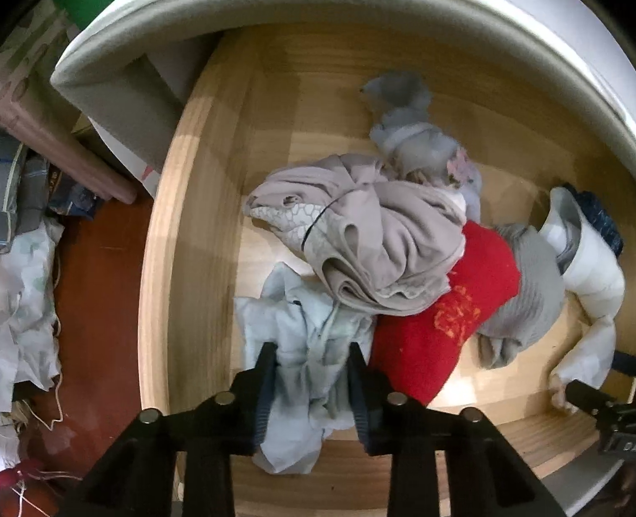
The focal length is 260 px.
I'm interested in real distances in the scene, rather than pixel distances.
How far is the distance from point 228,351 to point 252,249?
65mm

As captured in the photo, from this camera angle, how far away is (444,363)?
0.099 m

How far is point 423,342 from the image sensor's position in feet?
0.331

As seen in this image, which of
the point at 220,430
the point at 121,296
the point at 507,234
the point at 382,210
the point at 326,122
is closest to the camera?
the point at 220,430

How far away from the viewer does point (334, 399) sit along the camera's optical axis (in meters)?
0.102

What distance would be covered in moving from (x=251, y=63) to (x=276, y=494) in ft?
0.837

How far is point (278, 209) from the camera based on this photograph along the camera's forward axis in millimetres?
113

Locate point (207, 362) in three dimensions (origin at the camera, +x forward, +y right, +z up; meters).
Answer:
(0.123, -0.060, -0.056)

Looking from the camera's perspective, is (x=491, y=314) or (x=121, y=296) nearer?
(x=491, y=314)

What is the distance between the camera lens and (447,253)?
9.0 centimetres

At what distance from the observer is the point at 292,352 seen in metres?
0.108

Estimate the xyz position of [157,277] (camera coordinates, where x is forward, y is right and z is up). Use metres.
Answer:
(0.082, -0.059, -0.006)

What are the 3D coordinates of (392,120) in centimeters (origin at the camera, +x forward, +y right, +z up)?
(13.1, 4.4, 8.1)

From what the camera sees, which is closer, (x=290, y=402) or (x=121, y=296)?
(x=290, y=402)

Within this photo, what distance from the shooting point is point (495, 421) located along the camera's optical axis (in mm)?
134

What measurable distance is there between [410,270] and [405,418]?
5.3 centimetres

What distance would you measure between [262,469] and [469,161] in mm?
199

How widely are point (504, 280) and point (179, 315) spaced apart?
0.520ft

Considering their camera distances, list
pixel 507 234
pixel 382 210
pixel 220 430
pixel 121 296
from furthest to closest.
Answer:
pixel 121 296 → pixel 507 234 → pixel 382 210 → pixel 220 430

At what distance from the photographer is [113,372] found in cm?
42.8

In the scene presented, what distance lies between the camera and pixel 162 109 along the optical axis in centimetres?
9.5

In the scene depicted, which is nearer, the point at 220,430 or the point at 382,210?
the point at 220,430

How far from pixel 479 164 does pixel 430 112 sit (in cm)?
5.7
